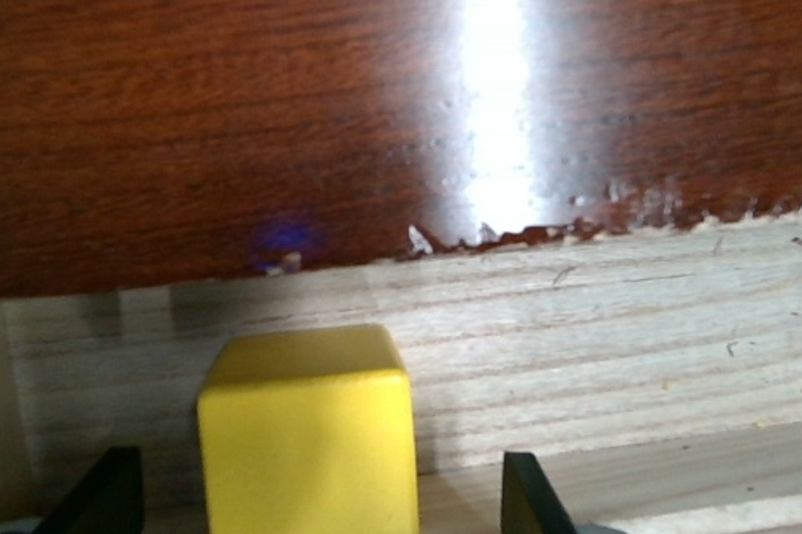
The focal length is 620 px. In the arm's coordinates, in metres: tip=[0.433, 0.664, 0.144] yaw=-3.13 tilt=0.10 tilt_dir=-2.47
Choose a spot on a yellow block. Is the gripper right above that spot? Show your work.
Yellow block: pixel (306, 419)
Spot straight below the gripper: (328, 466)
Gap right in the image ≈ -0.005 m
Gap up in the image ≈ 0.019 m
Image right, in the arm's axes = (cos(yaw), sin(yaw)) = (cos(-3.13), sin(-3.13)) = (-1.000, -0.012)
Image up, in the arm's axes = (-sin(yaw), cos(yaw)) = (0.012, -1.000)
Move = gap right × image right + gap up × image up = -0.005 × (-1.000, -0.012) + 0.019 × (0.012, -1.000) = (0.005, -0.019) m
Target = tip + move = (0.433, 0.664) + (0.005, -0.019) = (0.438, 0.645) m
Length of the move = √(0.005² + (-0.019)²) = 0.01965 m
Lined up (within 0.02 m)? 0.01965 < 0.02, so yes
